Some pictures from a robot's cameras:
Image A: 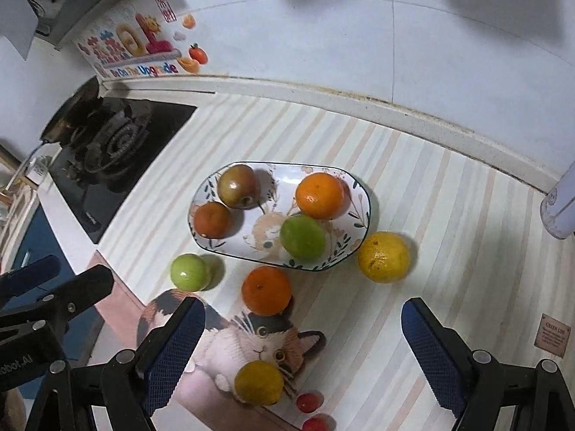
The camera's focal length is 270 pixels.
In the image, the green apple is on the left.
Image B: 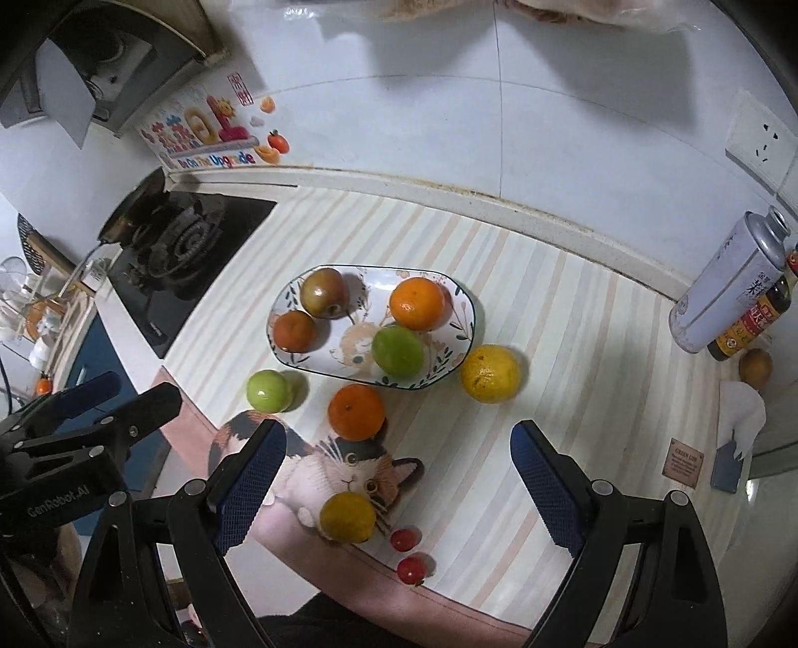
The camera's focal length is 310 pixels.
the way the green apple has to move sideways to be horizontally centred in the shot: right.
